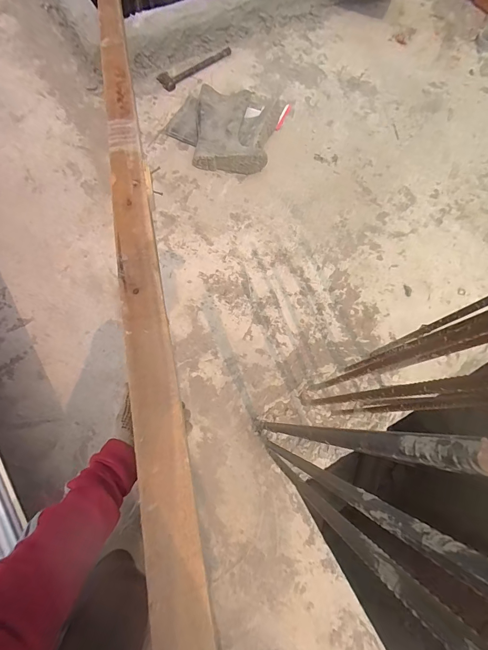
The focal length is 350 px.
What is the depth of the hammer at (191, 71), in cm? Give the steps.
Opposite edges: (161, 84), (231, 50)
True size parallel to the image plane ≈ 32.7 cm
Size in the image = √((231 − 161)² + (84 − 50)²) = 78 px
Depth = focal length × true size ÷ size in the image = 350 × 32.7 ÷ 78 = 146.7 cm
